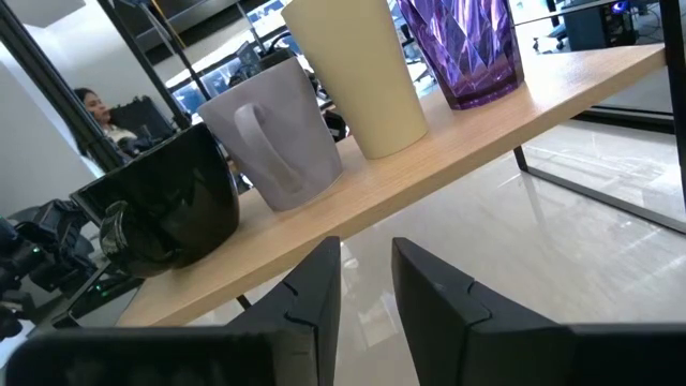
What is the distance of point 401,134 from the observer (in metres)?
0.270

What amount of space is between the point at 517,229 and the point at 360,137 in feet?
0.633

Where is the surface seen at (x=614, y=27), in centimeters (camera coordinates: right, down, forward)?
(226.0, -136.8, 284.0)

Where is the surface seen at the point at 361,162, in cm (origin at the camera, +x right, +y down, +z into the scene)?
(1.8, -2.6, 29.3)

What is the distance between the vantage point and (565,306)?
0.252 m

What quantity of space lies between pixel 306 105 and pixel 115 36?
182.06 inches

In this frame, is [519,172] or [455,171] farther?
[519,172]

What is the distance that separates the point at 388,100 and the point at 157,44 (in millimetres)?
4954

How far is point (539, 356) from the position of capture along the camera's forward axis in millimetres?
44

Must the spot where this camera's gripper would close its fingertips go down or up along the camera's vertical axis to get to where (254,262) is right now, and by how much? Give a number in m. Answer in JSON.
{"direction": "down", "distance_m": 0.026}

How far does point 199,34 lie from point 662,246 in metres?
4.897

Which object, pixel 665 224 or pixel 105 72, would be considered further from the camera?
pixel 105 72

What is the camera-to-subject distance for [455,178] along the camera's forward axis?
0.214 metres

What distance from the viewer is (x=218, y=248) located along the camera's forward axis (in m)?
0.280

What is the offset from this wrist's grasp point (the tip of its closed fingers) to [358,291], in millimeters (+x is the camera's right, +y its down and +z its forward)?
(9, 89, 273)

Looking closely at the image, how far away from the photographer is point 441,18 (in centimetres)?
25.3

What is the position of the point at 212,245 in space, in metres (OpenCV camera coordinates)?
(-0.102, 0.041, 0.276)

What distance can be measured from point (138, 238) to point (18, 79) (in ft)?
11.631

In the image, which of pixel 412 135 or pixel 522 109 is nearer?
pixel 522 109

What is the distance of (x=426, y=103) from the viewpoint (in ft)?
1.187

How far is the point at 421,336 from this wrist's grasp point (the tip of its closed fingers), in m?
0.032

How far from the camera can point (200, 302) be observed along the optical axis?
21.9 centimetres

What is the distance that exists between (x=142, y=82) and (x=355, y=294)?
4.413m

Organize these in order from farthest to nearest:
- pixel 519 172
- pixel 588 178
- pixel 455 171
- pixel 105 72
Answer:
pixel 105 72, pixel 519 172, pixel 588 178, pixel 455 171

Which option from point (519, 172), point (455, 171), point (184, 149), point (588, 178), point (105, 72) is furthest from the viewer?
point (105, 72)

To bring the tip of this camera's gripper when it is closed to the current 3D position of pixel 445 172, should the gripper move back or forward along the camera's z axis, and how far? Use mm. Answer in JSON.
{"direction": "forward", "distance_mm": 104}

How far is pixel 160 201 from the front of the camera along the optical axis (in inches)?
9.63
